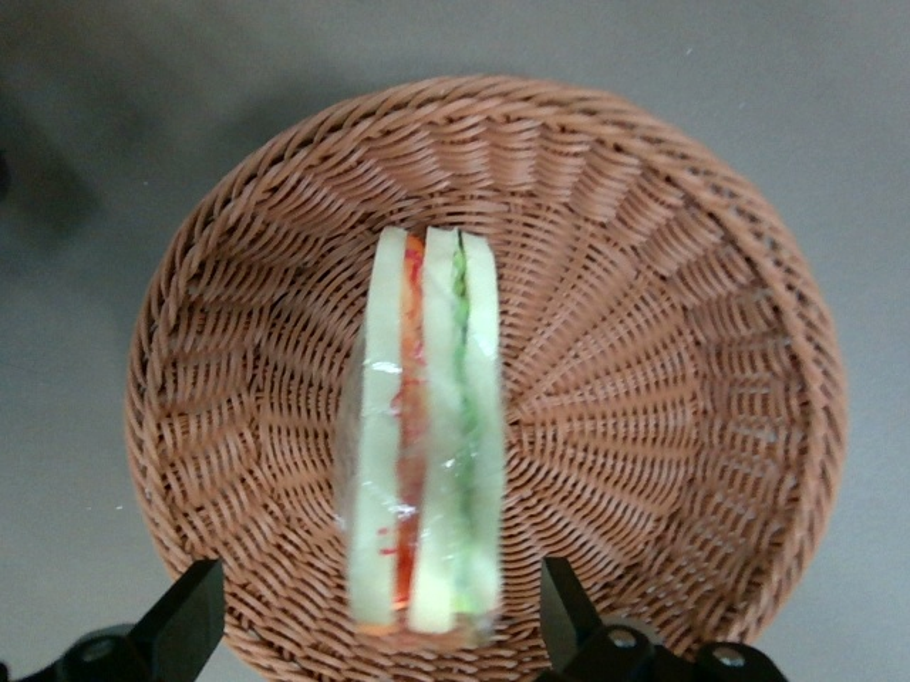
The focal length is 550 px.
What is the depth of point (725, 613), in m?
0.24
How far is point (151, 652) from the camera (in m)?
0.10
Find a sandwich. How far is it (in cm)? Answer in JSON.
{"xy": [424, 434], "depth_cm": 18.2}
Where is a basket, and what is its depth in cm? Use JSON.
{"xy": [683, 370], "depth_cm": 25.3}
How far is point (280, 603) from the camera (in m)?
0.26
